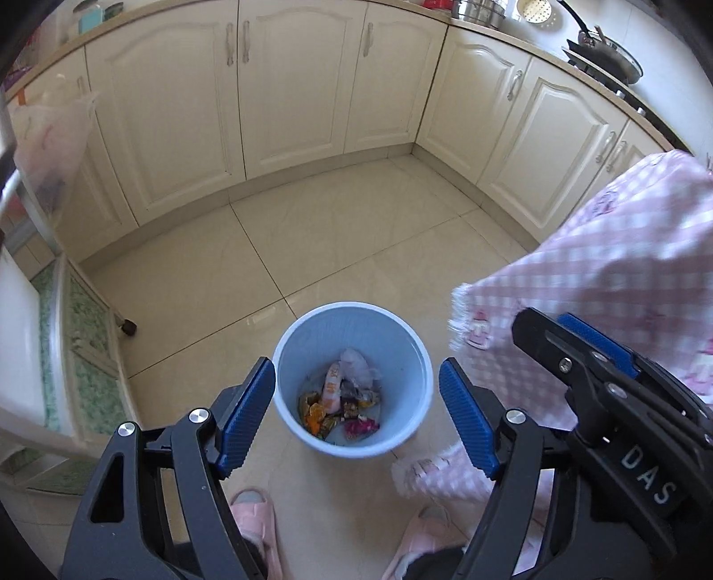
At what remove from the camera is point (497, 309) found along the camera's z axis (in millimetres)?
289

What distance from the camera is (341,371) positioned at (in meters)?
0.56

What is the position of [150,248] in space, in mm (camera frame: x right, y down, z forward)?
(-721, -148, 762)

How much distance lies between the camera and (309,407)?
53.3 centimetres

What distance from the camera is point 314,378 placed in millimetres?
558

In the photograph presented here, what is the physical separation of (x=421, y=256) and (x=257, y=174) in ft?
2.14

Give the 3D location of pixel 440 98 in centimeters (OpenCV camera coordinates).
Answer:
(37.9, -87.0, 99.3)

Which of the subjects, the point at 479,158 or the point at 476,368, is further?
the point at 479,158

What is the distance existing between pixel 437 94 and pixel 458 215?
1.933ft

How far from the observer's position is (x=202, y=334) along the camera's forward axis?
0.64 metres

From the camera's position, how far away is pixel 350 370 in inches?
21.77

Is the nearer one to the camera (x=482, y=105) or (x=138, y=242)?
(x=138, y=242)

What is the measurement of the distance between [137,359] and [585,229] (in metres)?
0.91

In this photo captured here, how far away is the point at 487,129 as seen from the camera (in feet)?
2.94

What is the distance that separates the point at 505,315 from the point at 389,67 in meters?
1.03

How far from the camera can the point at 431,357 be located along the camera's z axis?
70.1 cm

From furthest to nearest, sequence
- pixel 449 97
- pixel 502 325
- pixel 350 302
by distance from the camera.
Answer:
pixel 449 97 > pixel 350 302 > pixel 502 325

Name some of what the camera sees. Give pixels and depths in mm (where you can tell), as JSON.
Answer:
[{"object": "pink checked tablecloth", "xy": [615, 268]}, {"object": "blue bin", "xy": [352, 379], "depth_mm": 555}]
